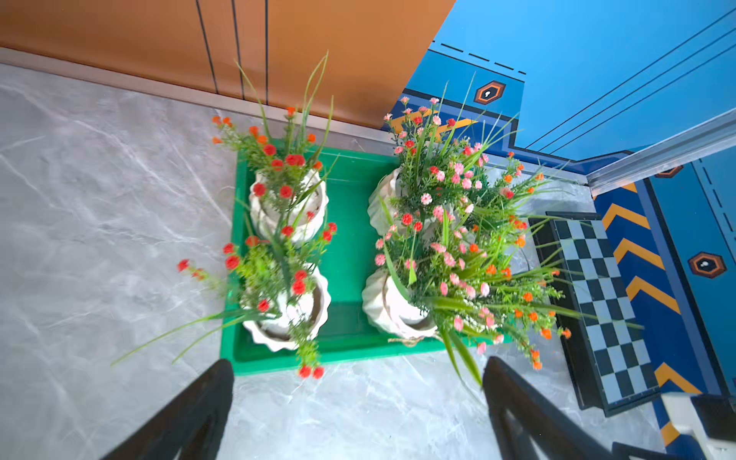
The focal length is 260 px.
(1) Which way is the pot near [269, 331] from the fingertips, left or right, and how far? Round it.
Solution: left by 9 cm
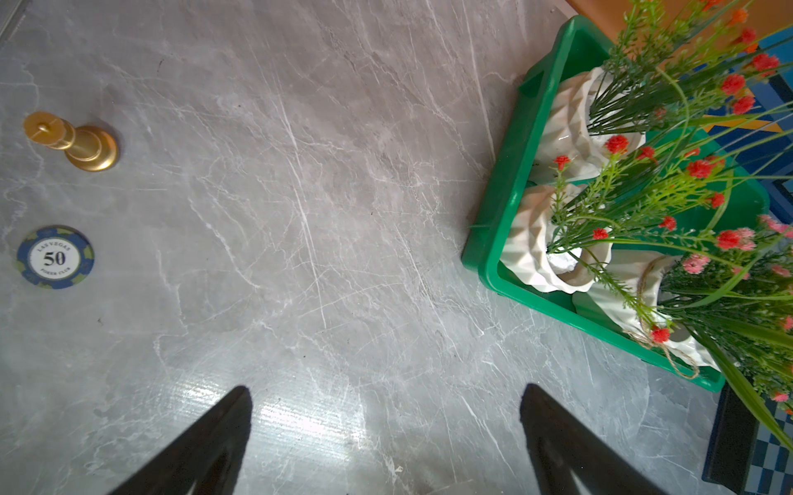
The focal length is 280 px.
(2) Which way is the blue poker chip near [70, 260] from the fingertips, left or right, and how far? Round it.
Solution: left by 22 cm
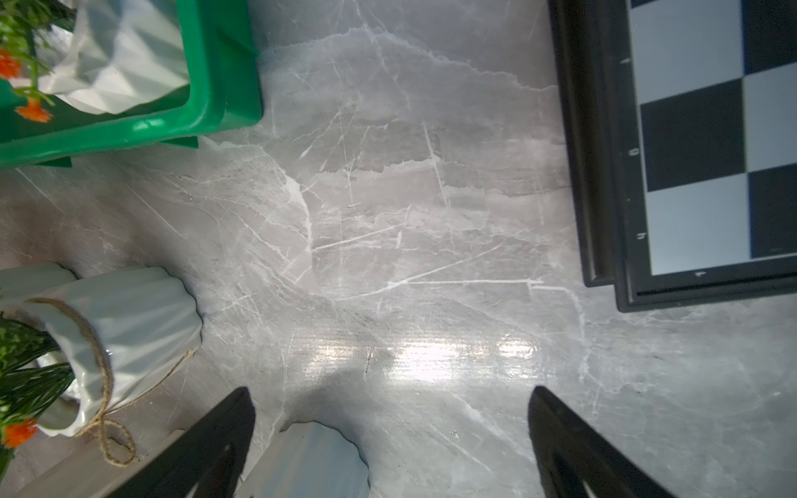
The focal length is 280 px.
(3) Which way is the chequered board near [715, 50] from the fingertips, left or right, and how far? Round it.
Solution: right by 13 cm
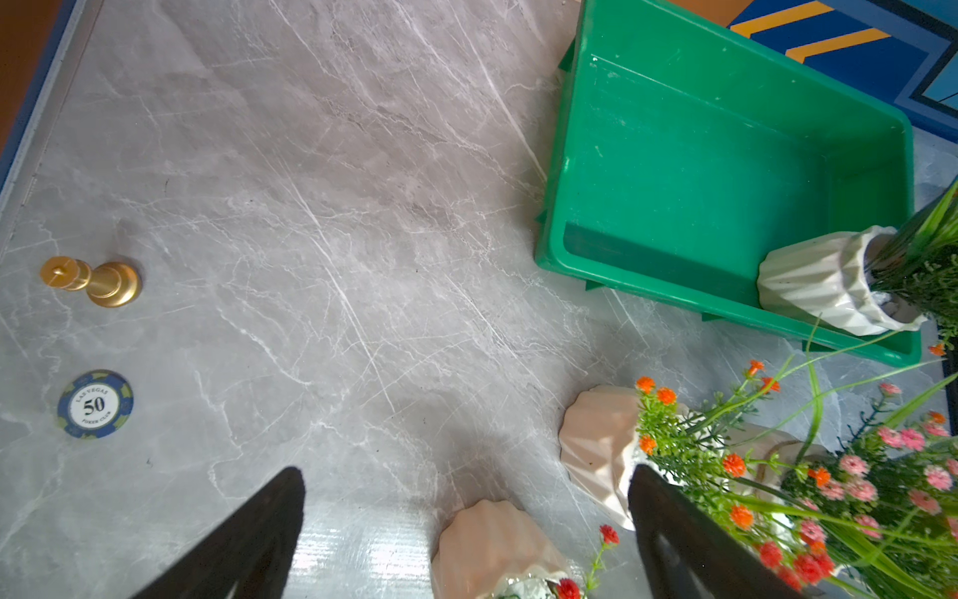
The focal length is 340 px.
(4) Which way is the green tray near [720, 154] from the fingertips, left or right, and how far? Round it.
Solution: right by 27 cm
